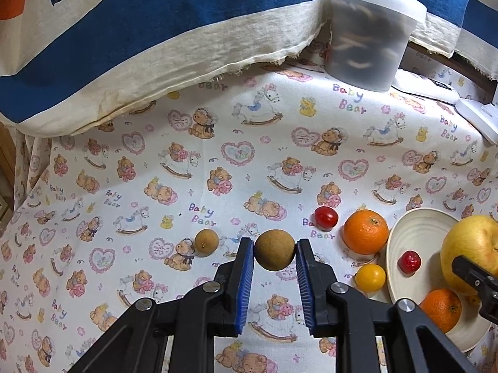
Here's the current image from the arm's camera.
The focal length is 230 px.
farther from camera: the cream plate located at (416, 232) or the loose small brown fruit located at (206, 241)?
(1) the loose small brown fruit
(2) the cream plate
(2)
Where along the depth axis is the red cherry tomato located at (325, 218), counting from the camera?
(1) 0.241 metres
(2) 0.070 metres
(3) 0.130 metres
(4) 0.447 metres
(1)
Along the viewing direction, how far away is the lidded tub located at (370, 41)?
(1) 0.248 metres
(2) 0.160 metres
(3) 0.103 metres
(2)
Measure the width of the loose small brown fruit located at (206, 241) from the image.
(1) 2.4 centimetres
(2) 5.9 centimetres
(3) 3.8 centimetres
(1)
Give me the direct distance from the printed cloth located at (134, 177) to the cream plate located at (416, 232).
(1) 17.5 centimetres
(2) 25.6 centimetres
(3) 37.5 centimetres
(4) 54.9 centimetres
(3)
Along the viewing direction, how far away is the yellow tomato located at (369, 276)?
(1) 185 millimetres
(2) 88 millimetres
(1)
